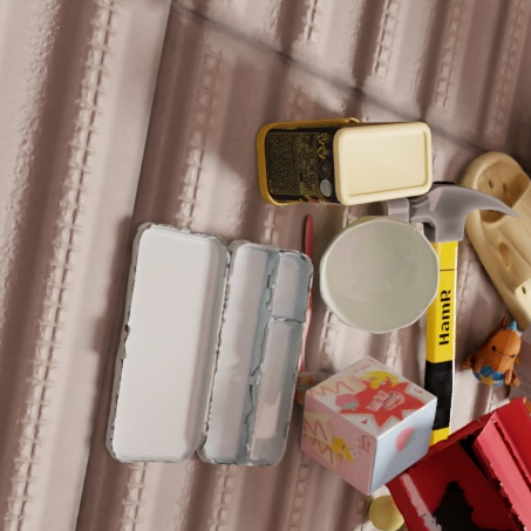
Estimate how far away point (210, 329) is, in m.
0.94
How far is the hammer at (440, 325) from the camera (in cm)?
116.5
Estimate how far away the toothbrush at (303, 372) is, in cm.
103.8
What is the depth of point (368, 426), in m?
1.02
